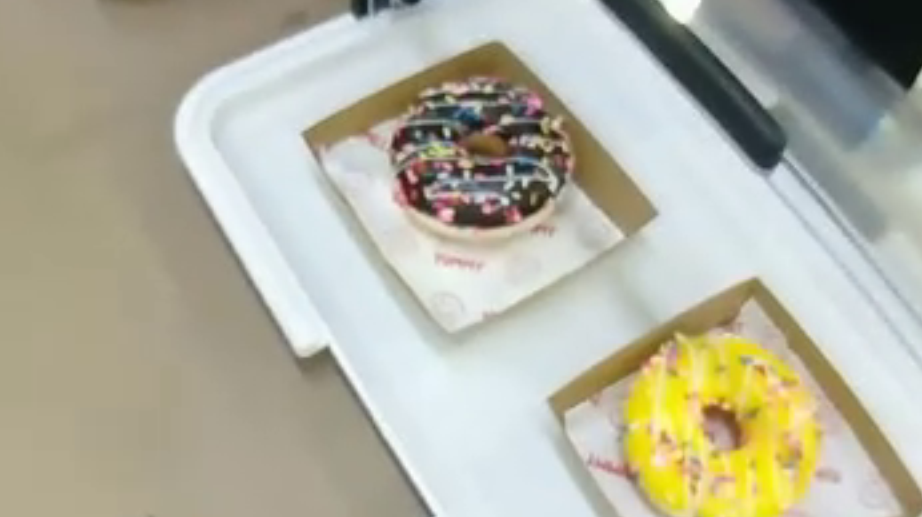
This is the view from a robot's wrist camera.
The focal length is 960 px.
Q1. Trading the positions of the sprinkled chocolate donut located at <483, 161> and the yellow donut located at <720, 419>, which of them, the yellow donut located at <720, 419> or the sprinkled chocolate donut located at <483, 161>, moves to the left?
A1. the yellow donut

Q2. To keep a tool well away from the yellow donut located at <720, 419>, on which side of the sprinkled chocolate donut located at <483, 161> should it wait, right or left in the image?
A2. left

